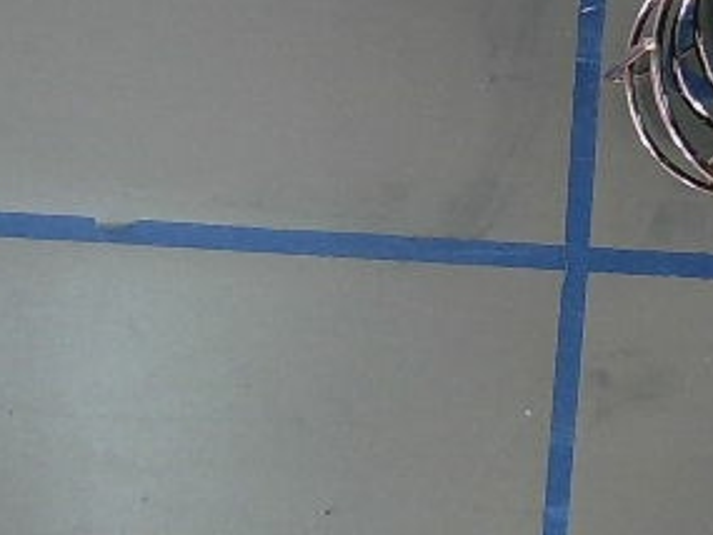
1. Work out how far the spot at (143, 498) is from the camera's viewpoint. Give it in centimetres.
48.2
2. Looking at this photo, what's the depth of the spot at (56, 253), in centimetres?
47.6
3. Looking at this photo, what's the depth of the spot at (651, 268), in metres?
0.449
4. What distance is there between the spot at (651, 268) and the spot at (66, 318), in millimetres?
234
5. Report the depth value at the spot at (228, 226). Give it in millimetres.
467
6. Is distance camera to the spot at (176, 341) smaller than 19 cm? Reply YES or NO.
NO
